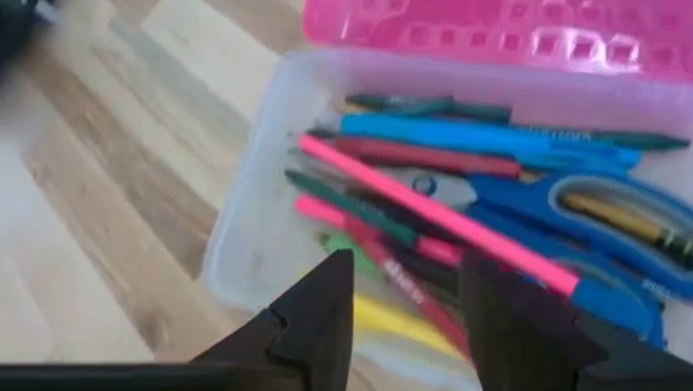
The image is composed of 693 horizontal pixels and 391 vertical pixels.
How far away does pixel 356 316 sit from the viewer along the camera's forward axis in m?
0.216

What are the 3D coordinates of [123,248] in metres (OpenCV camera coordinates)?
(-0.137, 0.033, 0.292)

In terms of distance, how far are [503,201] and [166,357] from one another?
0.196 metres

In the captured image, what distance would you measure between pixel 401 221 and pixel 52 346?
231 mm

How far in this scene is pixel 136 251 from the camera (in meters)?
0.287

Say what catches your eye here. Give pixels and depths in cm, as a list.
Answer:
- blue-handled scissors (621, 234): 17.3 cm

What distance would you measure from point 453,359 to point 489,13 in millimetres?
176

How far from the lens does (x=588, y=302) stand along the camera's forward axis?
0.166 m

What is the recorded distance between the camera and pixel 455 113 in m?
0.220

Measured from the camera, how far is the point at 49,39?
0.383m

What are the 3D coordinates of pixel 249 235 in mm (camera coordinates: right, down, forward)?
(-51, 22, 252)

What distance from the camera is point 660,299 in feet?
0.540

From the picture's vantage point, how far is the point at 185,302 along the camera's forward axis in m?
0.265

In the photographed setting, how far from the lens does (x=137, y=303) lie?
0.276m

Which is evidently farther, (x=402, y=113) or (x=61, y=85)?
(x=61, y=85)

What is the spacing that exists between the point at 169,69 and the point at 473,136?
0.221 meters

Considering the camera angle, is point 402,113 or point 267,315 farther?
point 402,113

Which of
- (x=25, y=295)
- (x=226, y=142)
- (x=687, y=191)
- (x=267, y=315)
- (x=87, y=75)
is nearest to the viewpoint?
(x=267, y=315)
